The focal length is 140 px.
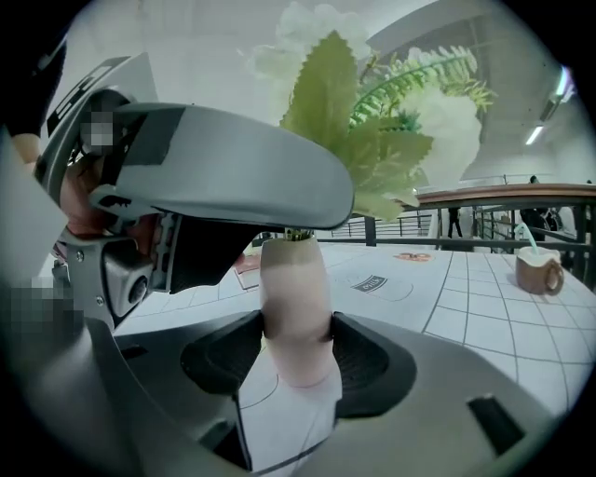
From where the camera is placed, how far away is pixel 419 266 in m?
0.302

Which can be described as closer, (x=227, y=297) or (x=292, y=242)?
(x=292, y=242)

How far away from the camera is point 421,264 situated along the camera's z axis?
0.315m

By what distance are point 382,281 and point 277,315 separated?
28.3 cm

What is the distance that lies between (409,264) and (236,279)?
518mm

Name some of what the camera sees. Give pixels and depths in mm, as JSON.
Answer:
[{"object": "small pale pink vase", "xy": [296, 306], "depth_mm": 68}]

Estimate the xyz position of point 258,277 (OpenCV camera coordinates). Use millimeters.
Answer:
(-100, 92, 343)

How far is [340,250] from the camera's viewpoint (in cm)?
67.3

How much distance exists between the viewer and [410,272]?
28.3 centimetres

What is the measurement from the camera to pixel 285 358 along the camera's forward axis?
7.2 cm

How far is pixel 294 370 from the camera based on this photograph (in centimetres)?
7.2

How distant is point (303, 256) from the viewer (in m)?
0.069

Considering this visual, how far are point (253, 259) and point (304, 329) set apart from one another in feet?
1.386

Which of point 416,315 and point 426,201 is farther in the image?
point 426,201

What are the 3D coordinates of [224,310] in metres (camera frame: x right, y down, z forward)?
(-0.137, 0.131, 0.231)

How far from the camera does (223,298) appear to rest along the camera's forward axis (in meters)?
0.282

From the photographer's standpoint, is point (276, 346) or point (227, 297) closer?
point (276, 346)
